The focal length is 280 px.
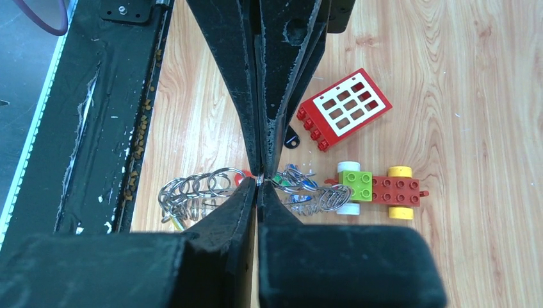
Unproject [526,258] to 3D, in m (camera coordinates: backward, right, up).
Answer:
(-0.332, 0.313, -0.129)

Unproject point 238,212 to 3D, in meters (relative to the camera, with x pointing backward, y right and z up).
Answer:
(-0.098, -0.011, -0.021)

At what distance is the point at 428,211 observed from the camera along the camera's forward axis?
34.1 cm

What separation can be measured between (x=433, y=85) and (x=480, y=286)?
26.1 cm

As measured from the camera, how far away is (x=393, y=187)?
0.317m

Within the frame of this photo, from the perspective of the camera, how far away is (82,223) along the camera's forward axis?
32.4 cm

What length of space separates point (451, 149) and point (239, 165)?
280mm

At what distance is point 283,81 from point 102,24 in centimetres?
39.8

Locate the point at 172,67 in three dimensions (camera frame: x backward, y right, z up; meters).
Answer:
(-0.376, -0.132, 0.117)

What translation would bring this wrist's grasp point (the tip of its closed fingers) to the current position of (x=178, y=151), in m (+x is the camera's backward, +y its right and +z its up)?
(-0.199, -0.109, 0.019)

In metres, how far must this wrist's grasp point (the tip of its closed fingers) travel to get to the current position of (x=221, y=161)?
0.205

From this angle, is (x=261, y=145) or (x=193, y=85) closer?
(x=261, y=145)

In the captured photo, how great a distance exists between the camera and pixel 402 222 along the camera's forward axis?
33.8 centimetres

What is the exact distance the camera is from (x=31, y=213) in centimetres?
32.1

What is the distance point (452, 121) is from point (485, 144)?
5.2 centimetres

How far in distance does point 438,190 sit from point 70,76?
1.652 ft

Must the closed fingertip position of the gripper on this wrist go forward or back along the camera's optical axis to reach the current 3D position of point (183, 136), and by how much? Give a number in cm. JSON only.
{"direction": "forward", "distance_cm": 20.4}

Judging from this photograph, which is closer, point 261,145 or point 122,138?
point 261,145

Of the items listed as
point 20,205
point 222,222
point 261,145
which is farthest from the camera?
point 20,205

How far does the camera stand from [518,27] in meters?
0.410

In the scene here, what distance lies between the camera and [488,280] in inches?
12.79

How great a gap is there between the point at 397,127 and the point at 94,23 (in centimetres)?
44.3

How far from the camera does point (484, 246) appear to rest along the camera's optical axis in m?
0.334

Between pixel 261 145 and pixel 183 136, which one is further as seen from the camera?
pixel 183 136

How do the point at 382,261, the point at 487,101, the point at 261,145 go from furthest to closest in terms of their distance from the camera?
the point at 487,101, the point at 261,145, the point at 382,261

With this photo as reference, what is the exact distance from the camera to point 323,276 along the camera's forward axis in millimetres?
30

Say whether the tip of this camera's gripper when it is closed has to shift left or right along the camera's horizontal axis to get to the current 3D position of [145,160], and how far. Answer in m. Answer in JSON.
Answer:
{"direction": "left", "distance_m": 0.149}
